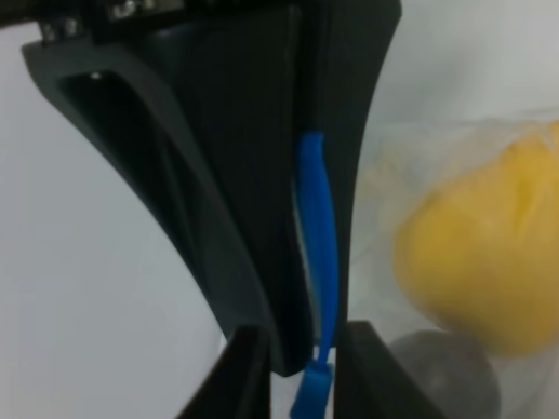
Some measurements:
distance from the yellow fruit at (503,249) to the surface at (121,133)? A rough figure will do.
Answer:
11 cm
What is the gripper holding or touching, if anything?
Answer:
The gripper appears to be holding the lower end of a thin blue strip.
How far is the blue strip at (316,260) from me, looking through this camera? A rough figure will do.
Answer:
10 cm
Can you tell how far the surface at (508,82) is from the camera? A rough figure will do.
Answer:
24 cm
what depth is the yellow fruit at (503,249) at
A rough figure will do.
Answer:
17 cm
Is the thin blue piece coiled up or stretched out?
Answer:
Stretched out
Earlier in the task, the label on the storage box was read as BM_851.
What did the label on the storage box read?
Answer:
The label on the storage box read BM_851.
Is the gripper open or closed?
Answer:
The gripper is mostly closed, with its fingers close together.
